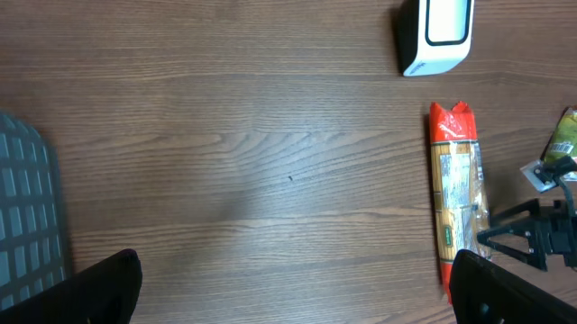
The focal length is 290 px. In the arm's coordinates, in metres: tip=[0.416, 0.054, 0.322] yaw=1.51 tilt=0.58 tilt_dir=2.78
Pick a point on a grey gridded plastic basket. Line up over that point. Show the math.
Grey gridded plastic basket: at (34, 255)
Where the gripper would land: (244, 208)
Offset right in the picture ≈ -0.206 m
Offset up in the picture ≈ -0.041 m
Picture right, in the arm's axes = (cos(yaw), sin(yaw)) = (cos(1.51), sin(1.51)) = (0.061, 0.998)
Picture up, in the arm's axes = (-sin(yaw), cos(yaw)) = (-0.998, 0.061)
Move = offset right × picture right + offset up × picture up = -0.206 × (0.061, 0.998) + (-0.041) × (-0.998, 0.061) = (0.028, -0.208) m
Goal = tip + move = (0.416, 0.054) + (0.028, -0.208) = (0.444, -0.154) m
Distance to move = √(0.028² + (-0.208)²) = 0.210 m
Already lined up (within 0.02 m)? 0.210 ≥ 0.02, so no
